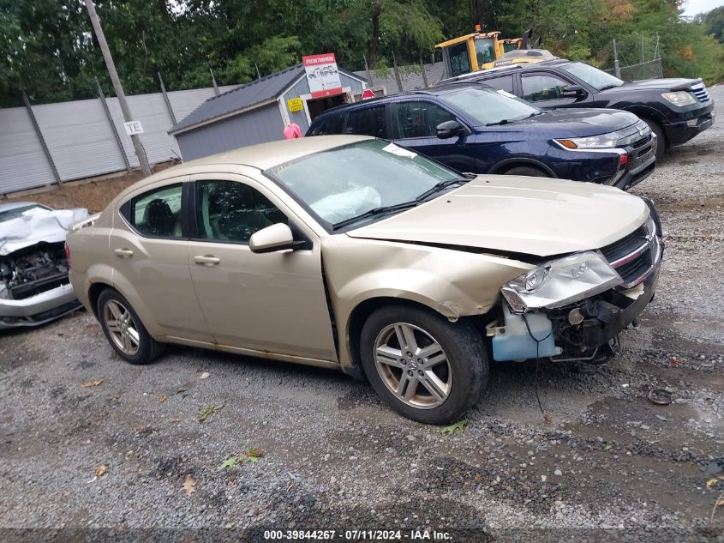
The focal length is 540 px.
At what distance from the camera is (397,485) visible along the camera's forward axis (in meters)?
2.81

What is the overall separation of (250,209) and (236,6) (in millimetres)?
29835

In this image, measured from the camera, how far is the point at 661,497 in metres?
2.40

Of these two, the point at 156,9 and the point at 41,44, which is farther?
the point at 156,9

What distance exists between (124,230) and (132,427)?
5.36 ft

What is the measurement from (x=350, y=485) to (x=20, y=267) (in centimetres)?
595

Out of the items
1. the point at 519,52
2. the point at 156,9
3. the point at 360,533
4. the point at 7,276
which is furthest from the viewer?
the point at 156,9

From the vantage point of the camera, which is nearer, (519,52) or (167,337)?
(167,337)

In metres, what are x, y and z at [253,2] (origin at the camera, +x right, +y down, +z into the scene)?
(-5.98, -14.77, 29.77)

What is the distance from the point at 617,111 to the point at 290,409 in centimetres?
575

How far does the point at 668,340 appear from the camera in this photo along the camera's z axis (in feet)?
12.0

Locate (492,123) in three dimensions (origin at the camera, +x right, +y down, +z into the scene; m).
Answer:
(1.57, -1.78, 6.54)

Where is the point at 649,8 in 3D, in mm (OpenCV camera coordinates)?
(20205, -18516, 38156)

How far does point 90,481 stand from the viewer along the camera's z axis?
11.3 feet

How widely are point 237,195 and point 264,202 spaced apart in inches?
11.4

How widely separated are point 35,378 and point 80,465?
214 cm

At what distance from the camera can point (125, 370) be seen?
5047 millimetres

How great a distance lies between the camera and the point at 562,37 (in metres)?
31.2

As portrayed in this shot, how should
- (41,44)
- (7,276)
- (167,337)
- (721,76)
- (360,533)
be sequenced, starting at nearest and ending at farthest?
(360,533)
(167,337)
(7,276)
(41,44)
(721,76)

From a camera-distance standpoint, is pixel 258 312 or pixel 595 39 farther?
pixel 595 39

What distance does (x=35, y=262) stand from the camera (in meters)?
7.00

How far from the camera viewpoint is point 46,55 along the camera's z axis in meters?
23.8

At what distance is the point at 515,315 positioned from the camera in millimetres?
2840
